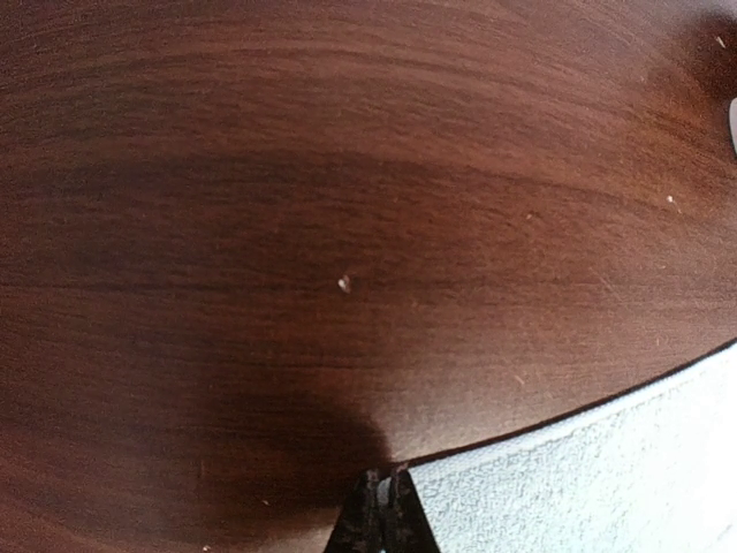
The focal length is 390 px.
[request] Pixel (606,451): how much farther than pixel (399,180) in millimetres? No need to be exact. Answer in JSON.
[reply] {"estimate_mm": 25}
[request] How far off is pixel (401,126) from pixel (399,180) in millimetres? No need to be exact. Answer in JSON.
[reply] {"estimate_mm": 14}
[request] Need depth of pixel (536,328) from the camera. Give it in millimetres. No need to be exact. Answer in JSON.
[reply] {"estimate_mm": 106}
